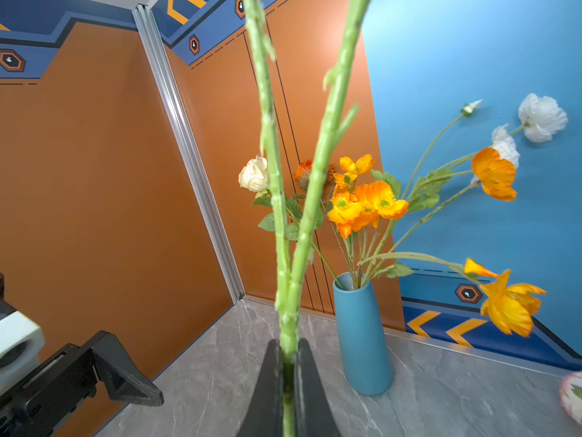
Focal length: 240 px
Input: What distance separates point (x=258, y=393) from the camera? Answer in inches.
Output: Depth: 2.7 in.
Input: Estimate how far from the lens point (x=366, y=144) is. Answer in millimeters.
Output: Roughly 523 mm from the viewpoint.
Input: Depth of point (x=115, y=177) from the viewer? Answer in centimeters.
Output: I'd estimate 67.3 cm.
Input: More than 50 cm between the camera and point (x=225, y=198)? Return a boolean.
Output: true
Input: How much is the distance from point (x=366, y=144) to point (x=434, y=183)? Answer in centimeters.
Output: 17.8 cm
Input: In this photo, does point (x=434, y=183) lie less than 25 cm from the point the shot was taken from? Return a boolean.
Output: false
